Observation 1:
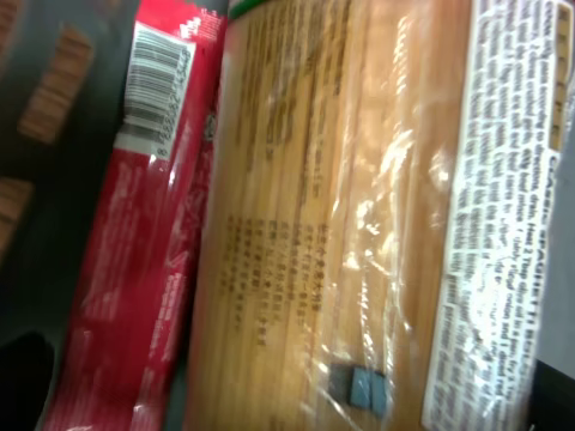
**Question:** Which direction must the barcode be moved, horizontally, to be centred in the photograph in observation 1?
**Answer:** right

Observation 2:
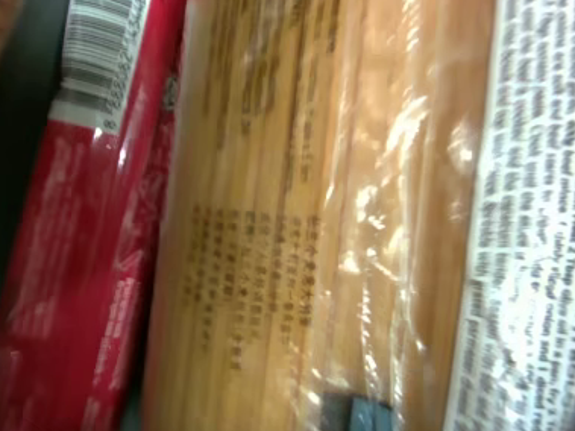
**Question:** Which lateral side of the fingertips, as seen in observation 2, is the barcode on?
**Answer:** left

